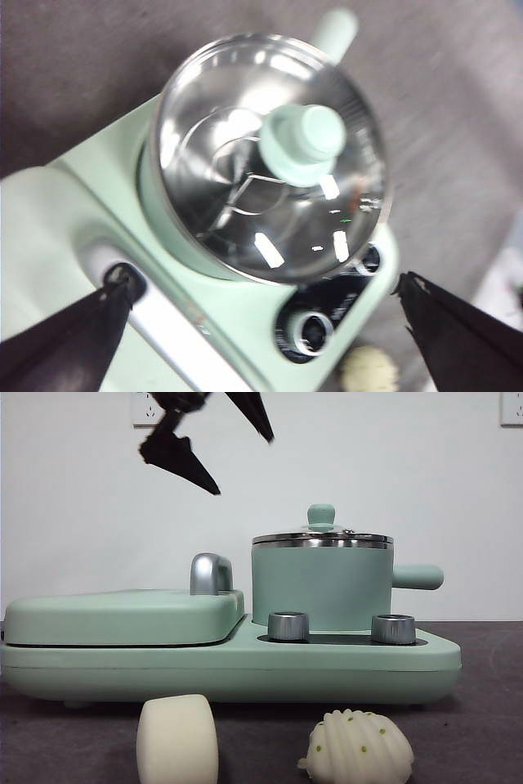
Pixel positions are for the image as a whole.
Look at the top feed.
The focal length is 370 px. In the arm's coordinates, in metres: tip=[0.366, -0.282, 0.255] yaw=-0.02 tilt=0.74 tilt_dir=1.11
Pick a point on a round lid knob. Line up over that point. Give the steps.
Round lid knob: pixel (304, 144)
Where the gripper would land: (187, 300)
Gap right in the image ≈ 0.034 m
Gap up in the image ≈ 0.073 m
Image right, in the arm's axes = (cos(yaw), sin(yaw)) = (cos(-0.02), sin(-0.02)) = (1.000, -0.020)
Image up, in the arm's axes = (-sin(yaw), cos(yaw)) = (0.020, 1.000)
Move = gap right * image right + gap up * image up = 0.034 * (1.000, -0.020) + 0.073 * (0.020, 1.000) = (0.035, 0.072) m
New position = tip + move = (0.366, -0.282) + (0.035, 0.072) = (0.401, -0.210) m
Distance to move = sqrt(0.035^2 + 0.072^2) = 0.080 m
Already lined up (within 0.02 m)? 0.080 >= 0.02, so no
